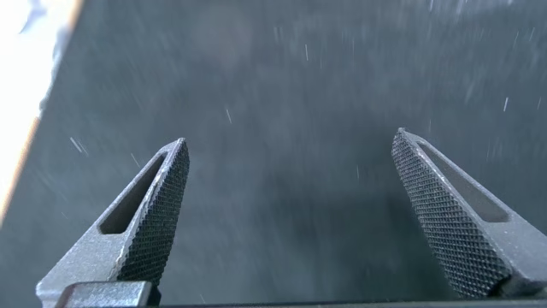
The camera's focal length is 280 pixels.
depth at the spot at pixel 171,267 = 214 mm
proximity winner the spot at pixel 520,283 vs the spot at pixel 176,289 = the spot at pixel 520,283
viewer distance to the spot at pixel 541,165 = 198 mm
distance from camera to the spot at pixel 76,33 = 350 mm
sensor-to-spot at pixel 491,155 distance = 207 mm
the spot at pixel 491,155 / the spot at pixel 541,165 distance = 30 mm
